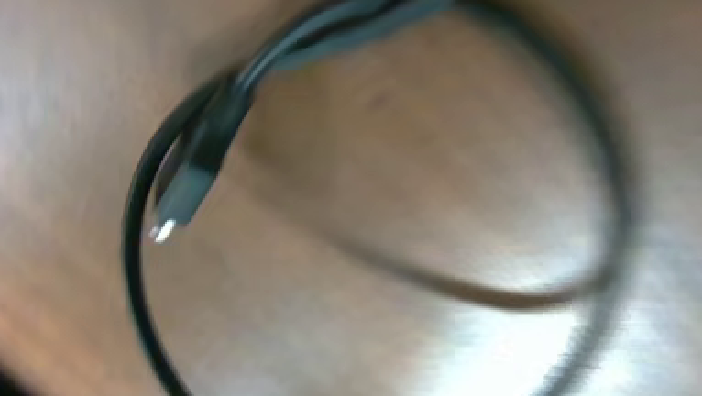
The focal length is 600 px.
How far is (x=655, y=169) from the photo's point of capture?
135 mm

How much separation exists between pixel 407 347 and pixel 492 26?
4.37 inches

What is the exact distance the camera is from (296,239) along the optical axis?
19.8 cm

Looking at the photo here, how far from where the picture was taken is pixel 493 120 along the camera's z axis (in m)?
0.147

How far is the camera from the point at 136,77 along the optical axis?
194 mm

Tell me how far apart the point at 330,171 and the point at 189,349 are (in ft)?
0.416

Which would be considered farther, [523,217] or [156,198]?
[156,198]

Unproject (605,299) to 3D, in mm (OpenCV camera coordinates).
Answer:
(70, 28, 157)

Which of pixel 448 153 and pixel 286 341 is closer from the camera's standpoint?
pixel 448 153

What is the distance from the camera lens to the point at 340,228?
18.7 centimetres

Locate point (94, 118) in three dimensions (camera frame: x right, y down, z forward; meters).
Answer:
(-0.088, -0.027, 0.212)

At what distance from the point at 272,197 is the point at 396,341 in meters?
0.064

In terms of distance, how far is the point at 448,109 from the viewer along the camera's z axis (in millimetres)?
151

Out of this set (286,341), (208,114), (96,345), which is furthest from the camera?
(96,345)

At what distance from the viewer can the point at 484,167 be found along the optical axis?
154 mm

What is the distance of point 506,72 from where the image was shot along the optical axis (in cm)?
14.0

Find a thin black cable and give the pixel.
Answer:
[613,186]

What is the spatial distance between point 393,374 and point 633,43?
0.136 metres
